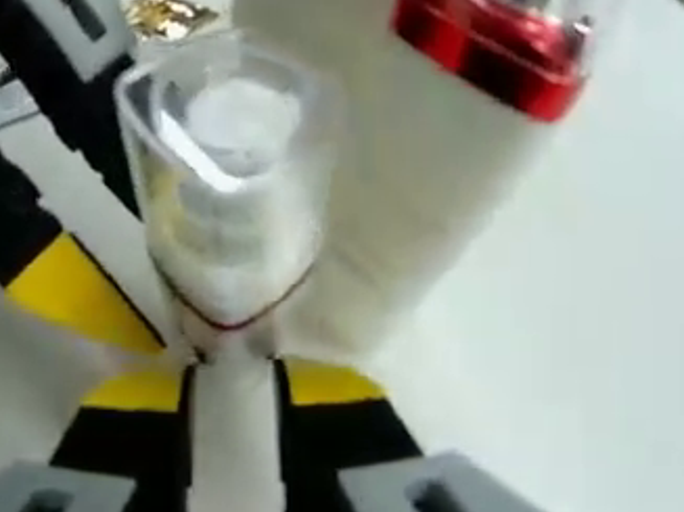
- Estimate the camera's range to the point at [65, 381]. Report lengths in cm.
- 13.2 centimeters
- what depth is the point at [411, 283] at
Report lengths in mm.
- 118 millimeters
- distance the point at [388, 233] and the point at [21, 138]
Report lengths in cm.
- 19.2 centimeters
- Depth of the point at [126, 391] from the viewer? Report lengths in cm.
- 8.6 centimeters
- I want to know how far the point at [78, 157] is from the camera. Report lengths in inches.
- 7.0 inches
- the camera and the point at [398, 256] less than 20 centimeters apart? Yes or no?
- Yes
